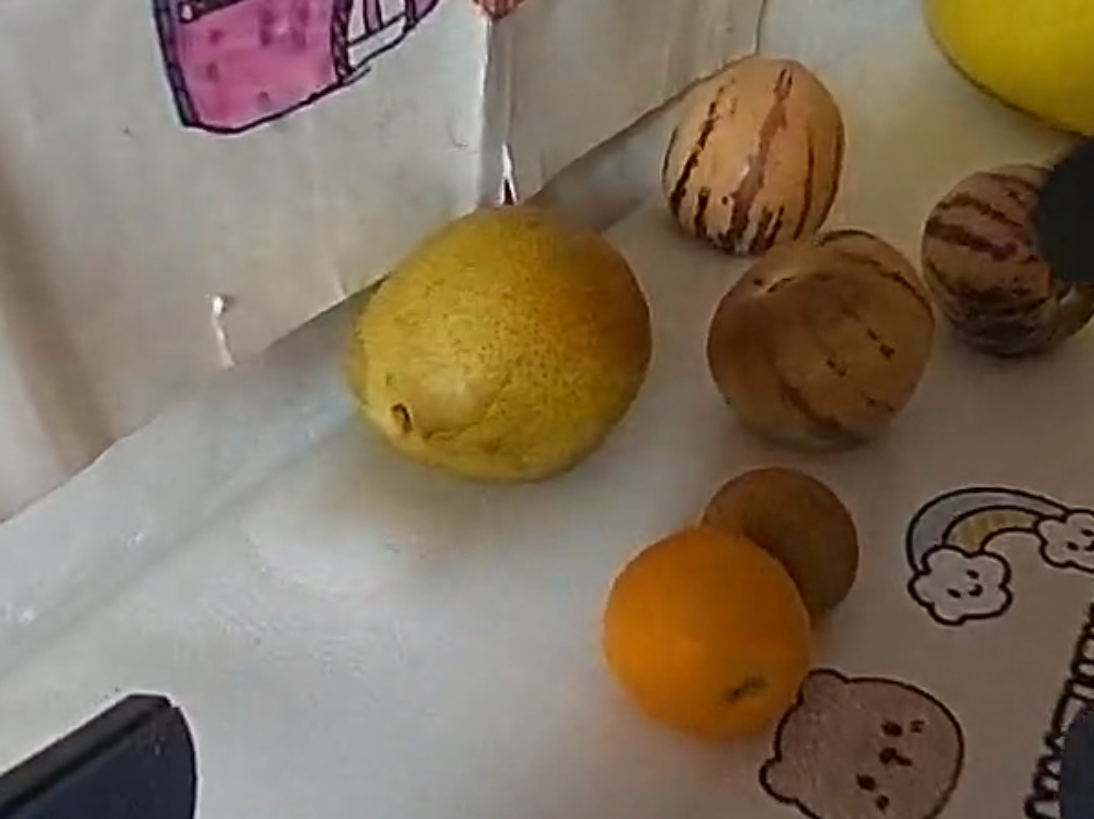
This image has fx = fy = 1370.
- Comparing the small orange seen at <710, 644> with the brown round fruit seen at <821, 338>, which is smaller in real life?
A: the brown round fruit
B: the small orange
- B: the small orange
- Is the yellow bowl seen at <1076, 15> found to the left or right of the brown round fruit seen at <821, 338> in this wrist-cam image?
A: right
B: left
- A: right
- Pretend the robot grabs the small orange seen at <710, 644> and brings it to the yellow bowl seen at <1076, 15>. Does the gripper carry it left or right in the frame?
A: left
B: right
- B: right
